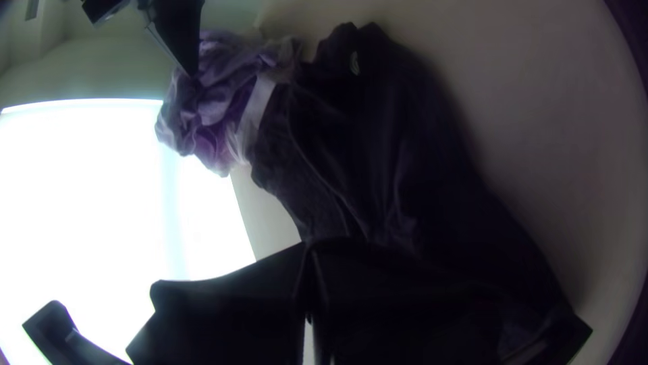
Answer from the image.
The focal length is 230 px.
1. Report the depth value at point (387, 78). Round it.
roughly 0.18 m
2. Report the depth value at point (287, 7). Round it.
roughly 0.34 m
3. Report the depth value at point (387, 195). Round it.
roughly 0.17 m
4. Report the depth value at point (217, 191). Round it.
roughly 0.67 m
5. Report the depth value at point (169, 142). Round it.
roughly 0.30 m
